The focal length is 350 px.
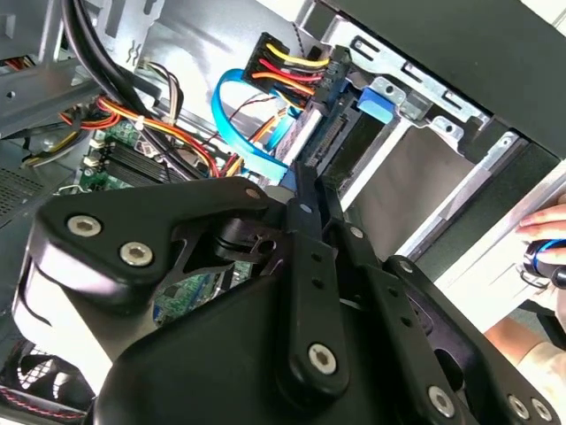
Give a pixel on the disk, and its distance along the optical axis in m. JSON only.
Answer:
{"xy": [305, 142], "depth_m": 0.186}

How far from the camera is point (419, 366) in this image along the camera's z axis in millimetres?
71

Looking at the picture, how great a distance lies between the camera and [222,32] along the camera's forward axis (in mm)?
292

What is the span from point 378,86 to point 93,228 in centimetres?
13.4

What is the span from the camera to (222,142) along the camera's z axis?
339 millimetres

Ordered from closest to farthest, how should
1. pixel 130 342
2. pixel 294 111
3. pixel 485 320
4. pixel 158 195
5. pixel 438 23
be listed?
pixel 130 342 < pixel 158 195 < pixel 438 23 < pixel 294 111 < pixel 485 320

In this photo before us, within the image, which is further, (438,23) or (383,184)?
(383,184)

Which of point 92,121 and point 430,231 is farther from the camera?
point 92,121

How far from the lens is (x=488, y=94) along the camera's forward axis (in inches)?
5.67

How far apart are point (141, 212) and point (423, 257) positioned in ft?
0.499

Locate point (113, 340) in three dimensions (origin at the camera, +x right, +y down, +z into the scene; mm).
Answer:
(-31, 24, 65)

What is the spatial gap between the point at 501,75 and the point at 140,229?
14.8 cm

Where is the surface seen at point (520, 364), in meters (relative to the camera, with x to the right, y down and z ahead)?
(0.332, 0.214, 0.481)

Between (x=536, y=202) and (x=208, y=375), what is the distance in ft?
1.344

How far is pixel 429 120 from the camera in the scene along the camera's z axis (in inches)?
6.53

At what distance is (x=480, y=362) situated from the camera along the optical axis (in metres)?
0.087

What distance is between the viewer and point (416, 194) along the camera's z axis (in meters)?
0.241

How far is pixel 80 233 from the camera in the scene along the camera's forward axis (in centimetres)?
6.9
